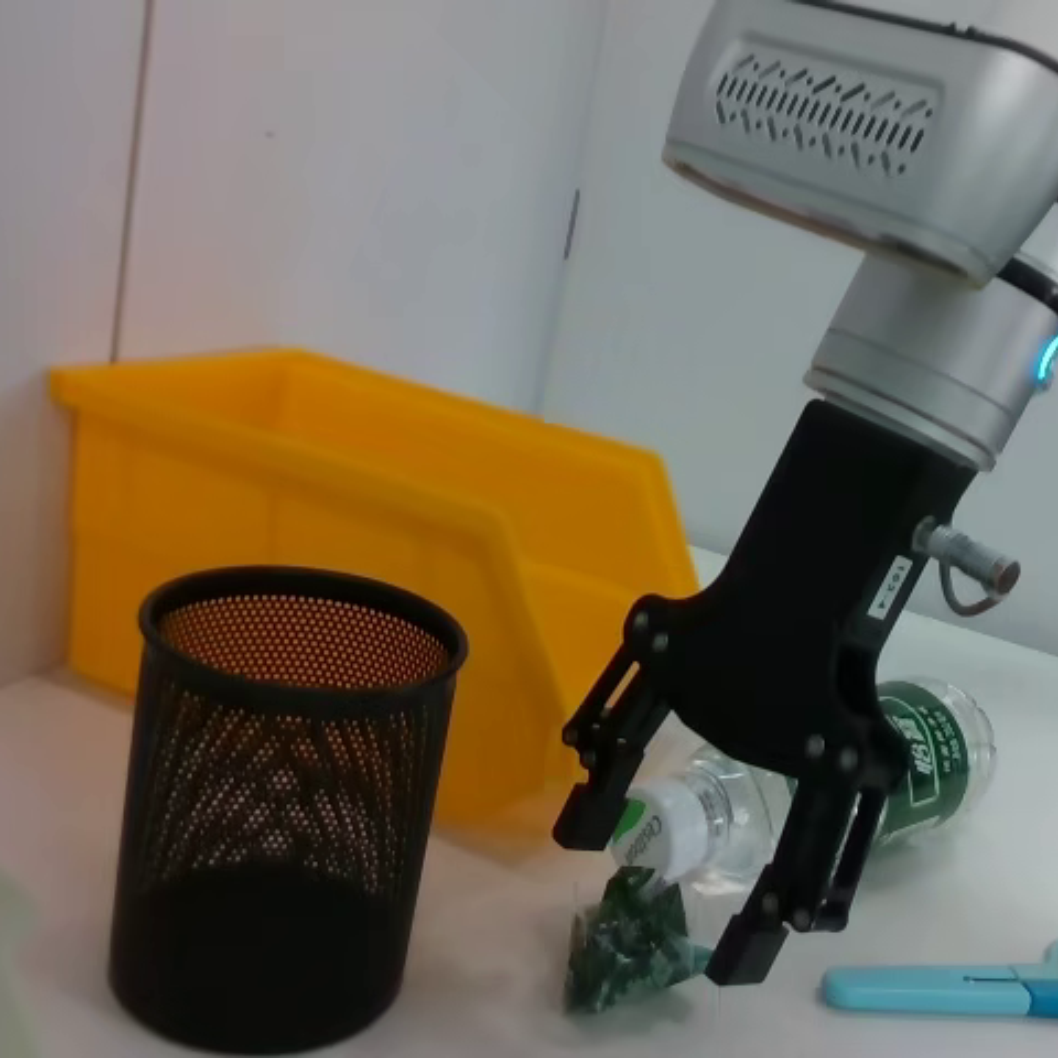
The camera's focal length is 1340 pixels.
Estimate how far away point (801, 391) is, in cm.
84.8
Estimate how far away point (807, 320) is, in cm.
83.7
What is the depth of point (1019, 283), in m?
0.320
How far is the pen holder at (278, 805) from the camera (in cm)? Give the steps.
Physical size ≈ 7.5 cm
Edges: (127, 797), (429, 825)
Apparent size = sqrt((429 - 127)^2 + (825 - 797)^2) = 303 px
Depth = focal length * physical size / apparent size = 1340 * 7.5 / 303 = 33.2 cm
